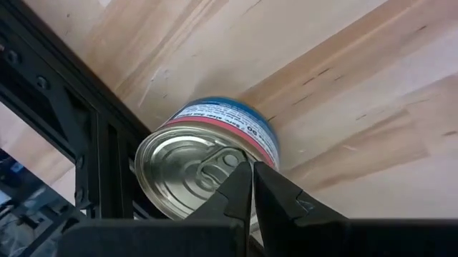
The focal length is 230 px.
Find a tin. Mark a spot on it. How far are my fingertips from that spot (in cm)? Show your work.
Where the fingertips would meet: at (252, 171), depth ~ 11.0 cm
Tin: at (217, 135), depth ~ 11.8 cm
Ahead = object depth - fingertip depth = 11.8 - 11.0 = 0.8 cm
Right of the fingertips ~ -1.7 cm
Down from the fingertips ~ -1.7 cm
Distance = sqrt(ahead**2 + right**2 + down**2) = sqrt(0.8**2 + (-1.7)**2 + (-1.7)**2) = 2.5 cm
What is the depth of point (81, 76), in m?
0.165
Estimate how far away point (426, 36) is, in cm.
10.5
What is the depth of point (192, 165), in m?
0.133
